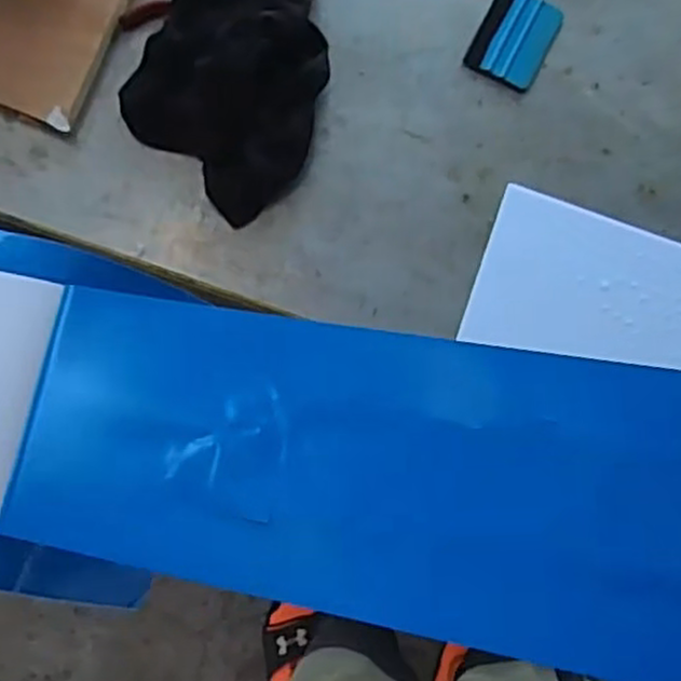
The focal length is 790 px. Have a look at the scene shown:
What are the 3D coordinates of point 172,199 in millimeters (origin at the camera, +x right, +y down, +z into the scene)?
(-159, -131, 778)

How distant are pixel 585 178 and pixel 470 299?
0.170m

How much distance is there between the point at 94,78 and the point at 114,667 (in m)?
1.019

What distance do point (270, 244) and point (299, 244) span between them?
2.8 centimetres

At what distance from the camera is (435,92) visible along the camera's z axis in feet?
2.642

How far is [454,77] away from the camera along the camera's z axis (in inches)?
32.02

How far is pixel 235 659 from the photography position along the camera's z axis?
4.509 ft

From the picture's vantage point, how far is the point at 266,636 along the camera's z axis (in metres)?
1.344

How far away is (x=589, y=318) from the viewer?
763 mm

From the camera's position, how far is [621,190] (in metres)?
0.788

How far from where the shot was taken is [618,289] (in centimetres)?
76.2

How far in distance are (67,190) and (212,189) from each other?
0.136 m

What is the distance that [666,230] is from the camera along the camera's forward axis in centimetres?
78.2

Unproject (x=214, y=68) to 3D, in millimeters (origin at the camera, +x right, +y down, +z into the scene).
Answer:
(-105, -226, 700)

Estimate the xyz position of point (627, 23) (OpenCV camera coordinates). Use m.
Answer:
(0.293, -0.318, 0.826)

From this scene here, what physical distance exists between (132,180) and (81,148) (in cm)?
5.8

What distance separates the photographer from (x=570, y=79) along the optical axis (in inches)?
32.22

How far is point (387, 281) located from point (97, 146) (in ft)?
0.998
